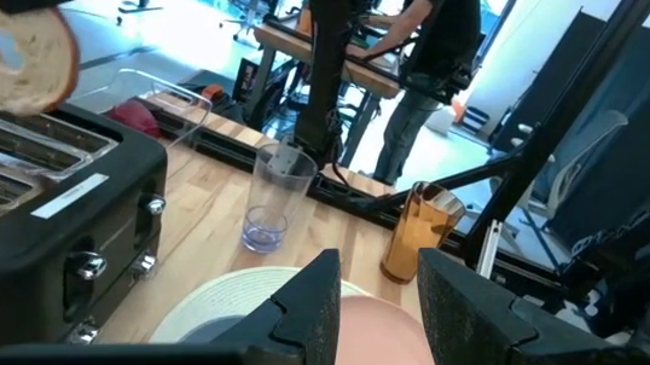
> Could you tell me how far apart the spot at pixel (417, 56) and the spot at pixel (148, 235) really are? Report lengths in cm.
204.2 centimetres.
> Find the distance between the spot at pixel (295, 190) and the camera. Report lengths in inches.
21.3 inches.
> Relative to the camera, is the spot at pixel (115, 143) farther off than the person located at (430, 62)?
No.
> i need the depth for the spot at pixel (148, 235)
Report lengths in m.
0.434 metres.
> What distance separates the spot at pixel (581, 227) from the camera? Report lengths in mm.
2834 millimetres.
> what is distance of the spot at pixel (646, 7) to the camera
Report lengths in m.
0.554 metres.
